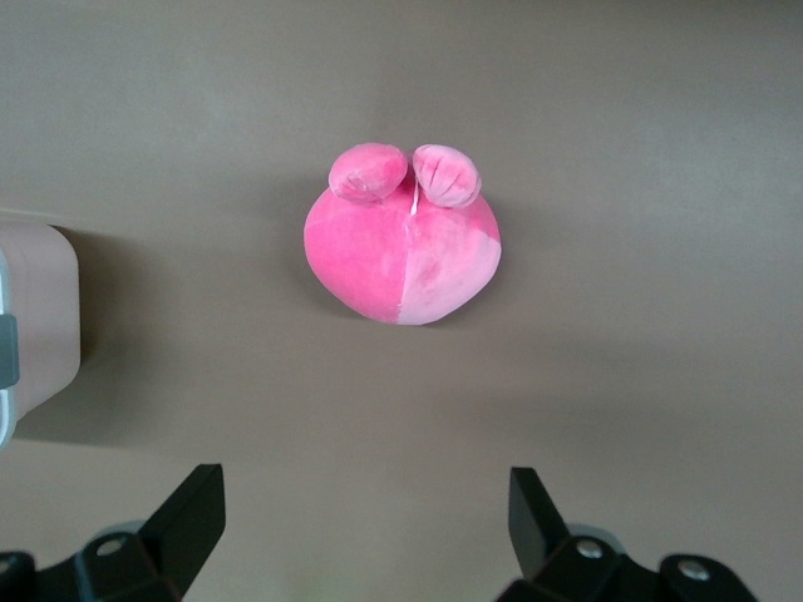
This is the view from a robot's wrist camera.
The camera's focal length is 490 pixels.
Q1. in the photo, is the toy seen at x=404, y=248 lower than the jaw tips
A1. No.

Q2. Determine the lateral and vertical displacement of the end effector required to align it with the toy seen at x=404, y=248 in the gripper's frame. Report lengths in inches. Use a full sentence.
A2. The alignment correction needed for the toy seen at x=404, y=248 in the gripper frame is 0.5 inches to the right and 3.0 inches up.

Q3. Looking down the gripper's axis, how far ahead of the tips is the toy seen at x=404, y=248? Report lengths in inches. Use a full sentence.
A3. The gripper's remaining advance to be level with the toy seen at x=404, y=248 is 9.4 inches.

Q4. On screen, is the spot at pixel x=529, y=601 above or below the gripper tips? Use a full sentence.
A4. The spot at pixel x=529, y=601 appears below the gripper tips in the 2D image.

